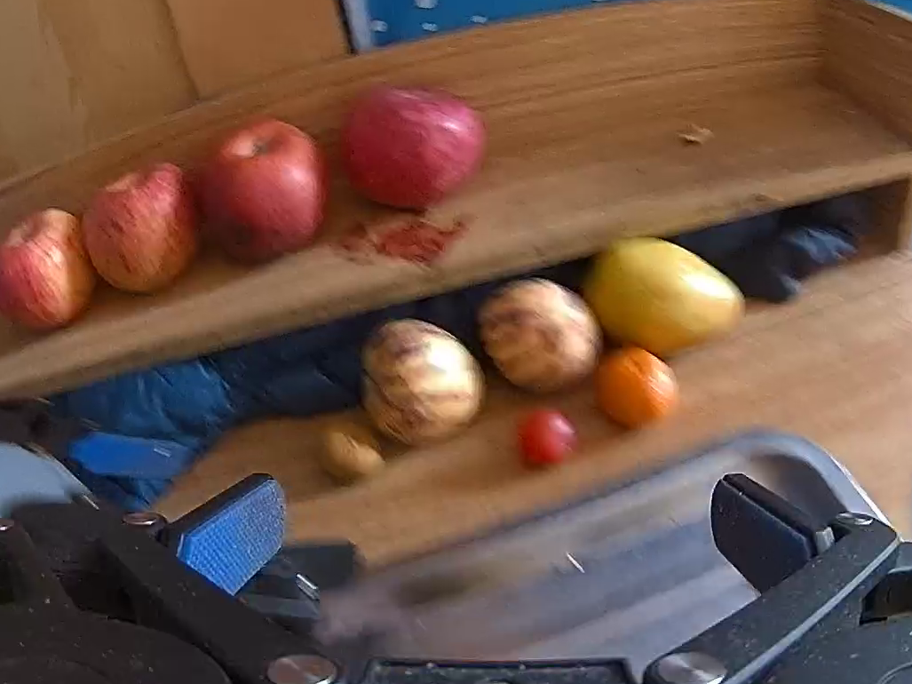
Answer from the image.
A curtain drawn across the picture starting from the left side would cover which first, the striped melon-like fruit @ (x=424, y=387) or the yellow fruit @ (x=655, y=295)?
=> the striped melon-like fruit
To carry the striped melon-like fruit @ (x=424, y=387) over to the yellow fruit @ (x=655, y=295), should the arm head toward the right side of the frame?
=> yes
